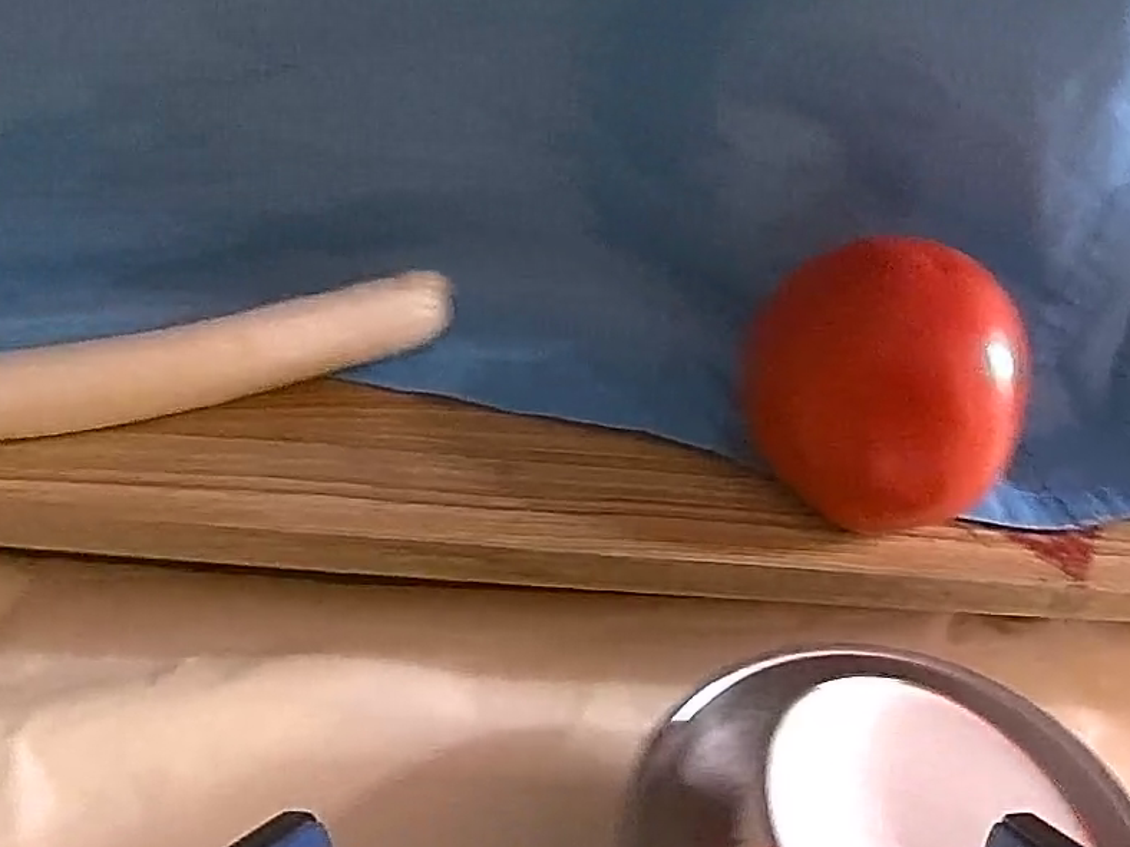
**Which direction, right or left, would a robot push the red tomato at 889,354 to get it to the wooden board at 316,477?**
left

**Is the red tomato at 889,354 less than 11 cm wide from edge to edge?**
Yes

